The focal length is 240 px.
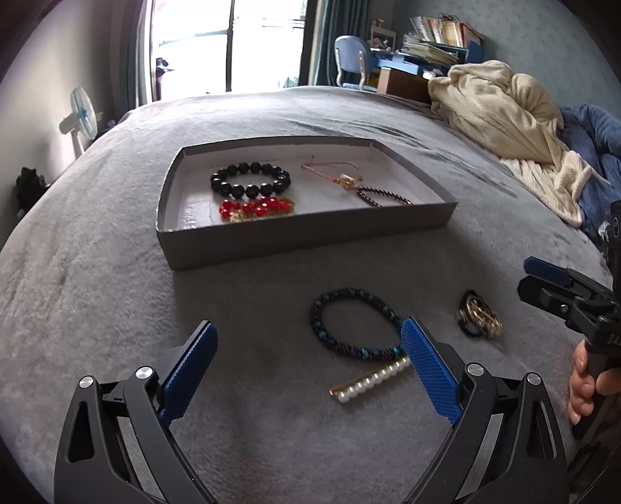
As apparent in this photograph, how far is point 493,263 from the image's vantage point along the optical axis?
21.0cm

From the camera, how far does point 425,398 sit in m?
0.107

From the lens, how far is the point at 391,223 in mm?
205

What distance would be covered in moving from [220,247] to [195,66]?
292.4 cm

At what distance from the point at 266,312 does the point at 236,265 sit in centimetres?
4.5

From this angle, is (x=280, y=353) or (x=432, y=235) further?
(x=432, y=235)

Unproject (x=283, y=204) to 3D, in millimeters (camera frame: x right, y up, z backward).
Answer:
(-25, 49, -221)

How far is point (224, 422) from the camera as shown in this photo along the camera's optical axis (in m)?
0.090

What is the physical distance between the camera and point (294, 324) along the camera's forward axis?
141 millimetres

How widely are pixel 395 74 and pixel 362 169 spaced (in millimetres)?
1064

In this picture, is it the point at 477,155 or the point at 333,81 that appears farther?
the point at 333,81

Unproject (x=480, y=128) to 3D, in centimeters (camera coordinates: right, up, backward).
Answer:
(72.1, 54.2, -71.7)

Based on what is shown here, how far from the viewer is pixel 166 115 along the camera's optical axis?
53.1 centimetres

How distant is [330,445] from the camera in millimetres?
87

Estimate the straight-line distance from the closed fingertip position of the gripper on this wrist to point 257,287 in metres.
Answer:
0.047

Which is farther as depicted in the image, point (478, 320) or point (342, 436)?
point (478, 320)

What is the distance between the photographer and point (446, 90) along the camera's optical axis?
32.87 inches

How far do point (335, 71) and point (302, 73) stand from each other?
0.441m

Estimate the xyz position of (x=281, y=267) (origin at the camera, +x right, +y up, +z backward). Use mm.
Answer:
(-21, -8, -173)

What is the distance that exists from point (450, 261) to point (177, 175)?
300 millimetres

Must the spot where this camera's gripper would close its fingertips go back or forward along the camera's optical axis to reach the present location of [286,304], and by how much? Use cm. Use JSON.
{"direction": "forward", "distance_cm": 2.1}

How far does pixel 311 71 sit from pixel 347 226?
2.540 meters

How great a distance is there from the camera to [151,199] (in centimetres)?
22.5

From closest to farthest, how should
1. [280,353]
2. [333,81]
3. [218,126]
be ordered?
[280,353] → [218,126] → [333,81]

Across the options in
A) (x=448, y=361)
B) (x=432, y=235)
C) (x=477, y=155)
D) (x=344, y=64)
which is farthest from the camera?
(x=344, y=64)

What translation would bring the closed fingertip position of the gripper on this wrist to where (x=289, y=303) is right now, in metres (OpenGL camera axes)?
(-0.014, 0.004, -0.022)

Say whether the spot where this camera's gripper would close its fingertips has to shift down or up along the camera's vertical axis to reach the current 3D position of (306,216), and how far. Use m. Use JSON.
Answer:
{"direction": "up", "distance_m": 0.062}
